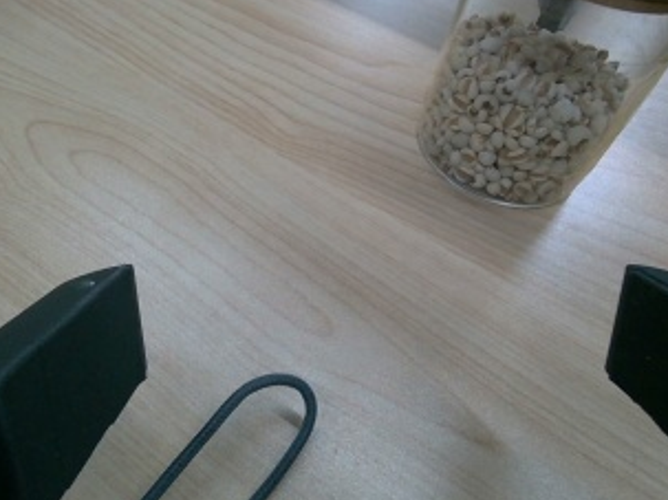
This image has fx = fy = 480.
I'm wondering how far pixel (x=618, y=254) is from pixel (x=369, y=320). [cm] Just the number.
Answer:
8.7
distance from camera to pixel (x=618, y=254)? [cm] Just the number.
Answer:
15.1
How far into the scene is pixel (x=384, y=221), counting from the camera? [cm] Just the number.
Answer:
14.7
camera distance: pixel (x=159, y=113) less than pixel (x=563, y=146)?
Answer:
No
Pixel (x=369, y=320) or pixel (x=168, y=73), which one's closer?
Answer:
pixel (x=369, y=320)
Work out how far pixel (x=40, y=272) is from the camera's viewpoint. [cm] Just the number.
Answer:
12.1
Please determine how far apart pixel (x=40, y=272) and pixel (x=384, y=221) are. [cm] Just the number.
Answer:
9.5
